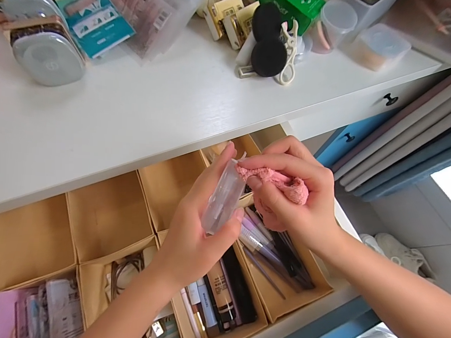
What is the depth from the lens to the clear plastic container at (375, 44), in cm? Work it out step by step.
Edges: (394, 30), (363, 66)
Physical size across the view: about 9.2 cm
Apparent size = sqrt((394 - 363)^2 + (66 - 30)^2) = 48 px
Focal length: about 220 px
Distance = focal length * physical size / apparent size = 220 * 9.2 / 48 = 42.2 cm
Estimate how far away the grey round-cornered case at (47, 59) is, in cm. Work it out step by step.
Edges: (13, 55), (80, 55)
Physical size across the view: about 9.8 cm
Apparent size = 80 - 13 = 67 px
Distance = focal length * physical size / apparent size = 220 * 9.8 / 67 = 32.2 cm
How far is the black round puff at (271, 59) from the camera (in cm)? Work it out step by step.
Edges: (268, 38), (268, 77)
Physical size across the view: about 6.5 cm
Apparent size = 77 - 38 = 39 px
Distance = focal length * physical size / apparent size = 220 * 6.5 / 39 = 36.7 cm
